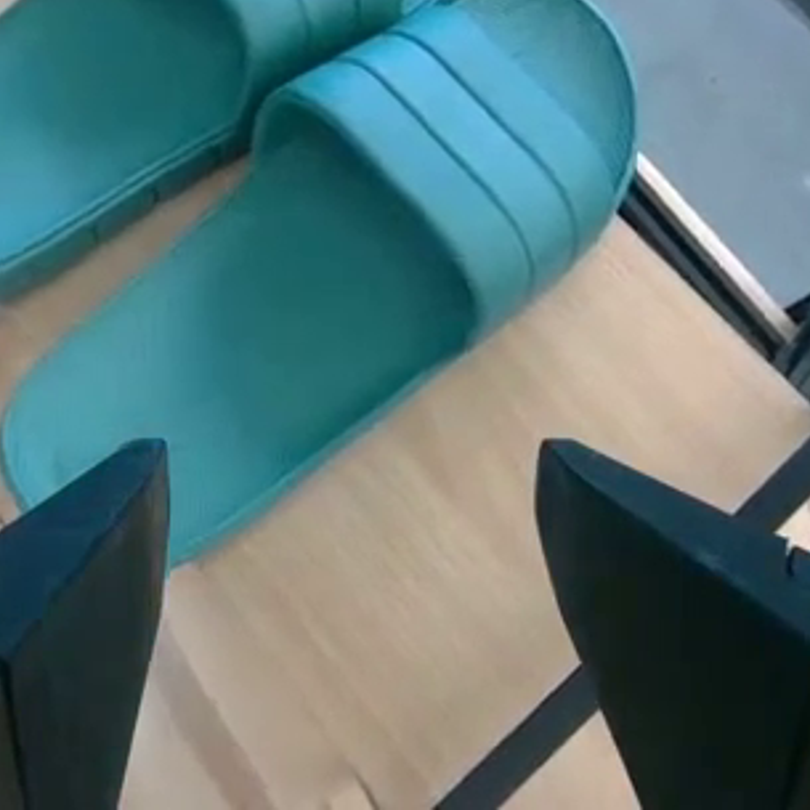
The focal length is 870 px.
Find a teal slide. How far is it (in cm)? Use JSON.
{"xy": [423, 200], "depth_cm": 24.5}
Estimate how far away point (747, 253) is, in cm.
140.9
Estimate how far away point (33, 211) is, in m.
0.28
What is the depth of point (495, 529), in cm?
28.2
